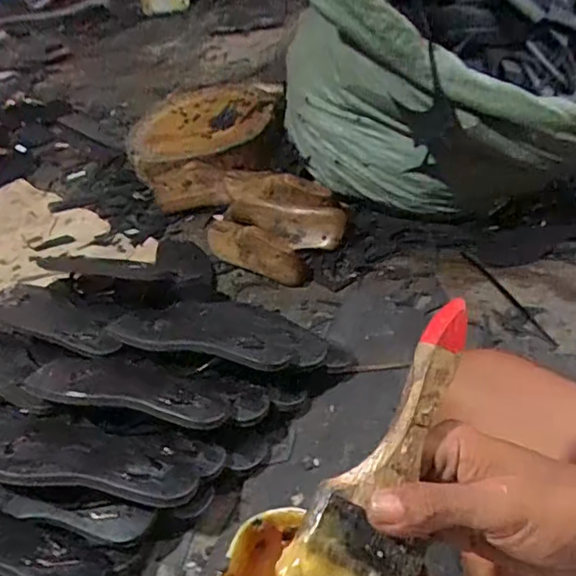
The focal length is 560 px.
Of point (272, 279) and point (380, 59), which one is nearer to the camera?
point (380, 59)

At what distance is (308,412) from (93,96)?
1.219 m

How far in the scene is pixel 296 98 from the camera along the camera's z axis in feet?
3.036

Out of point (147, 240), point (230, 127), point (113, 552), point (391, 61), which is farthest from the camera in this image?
point (230, 127)

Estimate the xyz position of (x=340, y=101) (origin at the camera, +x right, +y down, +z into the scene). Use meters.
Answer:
(0.082, -0.292, 0.878)

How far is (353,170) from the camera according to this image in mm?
959

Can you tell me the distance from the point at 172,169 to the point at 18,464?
63.6 centimetres

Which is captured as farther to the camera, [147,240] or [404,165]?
[147,240]

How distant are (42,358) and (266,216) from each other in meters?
0.424

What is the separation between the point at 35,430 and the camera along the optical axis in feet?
2.050

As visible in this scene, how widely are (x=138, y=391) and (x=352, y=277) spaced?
0.421m

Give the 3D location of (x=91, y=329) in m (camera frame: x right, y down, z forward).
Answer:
(-0.271, 0.057, 0.775)

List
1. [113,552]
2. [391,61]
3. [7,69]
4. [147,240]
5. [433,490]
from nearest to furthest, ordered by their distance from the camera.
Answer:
[433,490] < [113,552] < [391,61] < [147,240] < [7,69]

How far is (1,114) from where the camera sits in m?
1.338

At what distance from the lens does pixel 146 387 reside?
66.1 cm

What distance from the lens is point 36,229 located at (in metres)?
1.136

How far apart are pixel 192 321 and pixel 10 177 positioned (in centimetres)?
77.0

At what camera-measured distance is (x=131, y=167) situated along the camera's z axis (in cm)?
117.9

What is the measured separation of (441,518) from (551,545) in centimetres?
5.3

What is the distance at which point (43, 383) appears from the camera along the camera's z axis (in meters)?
0.676

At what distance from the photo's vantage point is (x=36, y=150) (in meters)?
1.318

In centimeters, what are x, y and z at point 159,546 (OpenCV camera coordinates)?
(-14.6, 29.4, 64.0)
